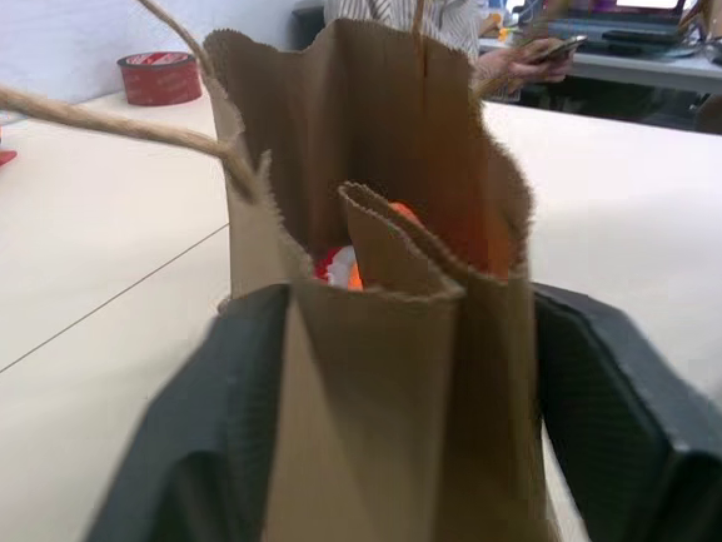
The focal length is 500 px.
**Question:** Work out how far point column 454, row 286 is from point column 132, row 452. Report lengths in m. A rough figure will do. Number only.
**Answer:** 0.05

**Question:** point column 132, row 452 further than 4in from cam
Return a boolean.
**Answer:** false

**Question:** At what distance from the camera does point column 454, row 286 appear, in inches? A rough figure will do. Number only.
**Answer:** 3

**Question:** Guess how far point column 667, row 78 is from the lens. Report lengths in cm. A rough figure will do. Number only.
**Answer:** 99

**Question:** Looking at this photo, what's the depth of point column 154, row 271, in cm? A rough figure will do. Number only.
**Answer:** 36

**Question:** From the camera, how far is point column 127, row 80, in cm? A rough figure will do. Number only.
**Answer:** 68

